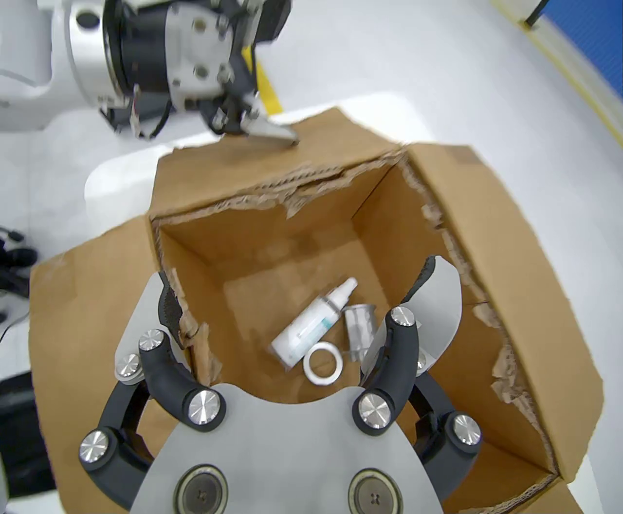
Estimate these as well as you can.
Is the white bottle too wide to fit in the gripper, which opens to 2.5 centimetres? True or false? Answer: True
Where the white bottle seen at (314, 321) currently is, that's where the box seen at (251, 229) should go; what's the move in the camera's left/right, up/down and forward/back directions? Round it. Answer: Right by 7 centimetres, down by 11 centimetres and forward by 3 centimetres
